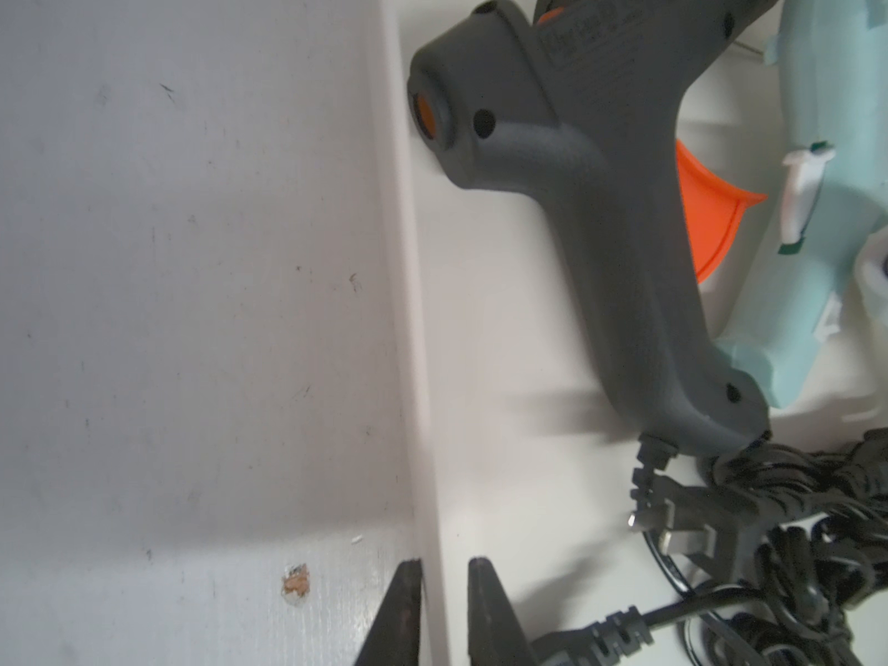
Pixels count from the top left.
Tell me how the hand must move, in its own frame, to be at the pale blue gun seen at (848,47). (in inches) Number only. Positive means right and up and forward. [+5.3, +4.4, +3.1]
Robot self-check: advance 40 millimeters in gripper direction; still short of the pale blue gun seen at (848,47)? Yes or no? Yes.
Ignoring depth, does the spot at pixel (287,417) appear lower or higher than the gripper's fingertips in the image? Higher.
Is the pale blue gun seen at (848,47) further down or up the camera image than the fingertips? Up.
